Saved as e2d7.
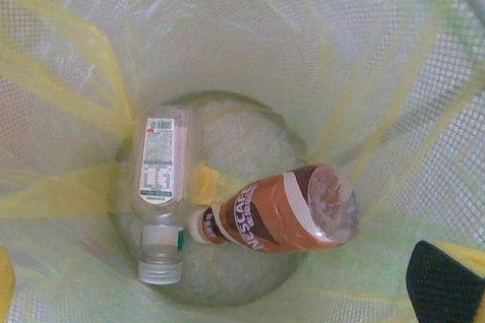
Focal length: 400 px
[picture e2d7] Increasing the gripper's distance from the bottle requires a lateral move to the right.
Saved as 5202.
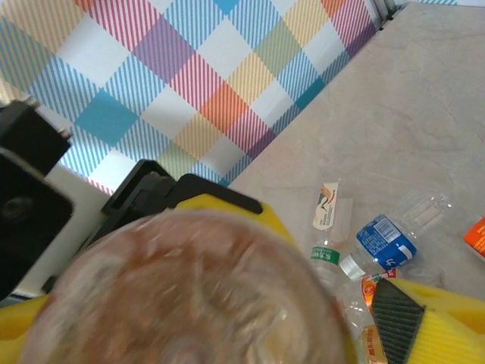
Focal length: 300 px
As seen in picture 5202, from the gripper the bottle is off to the right.
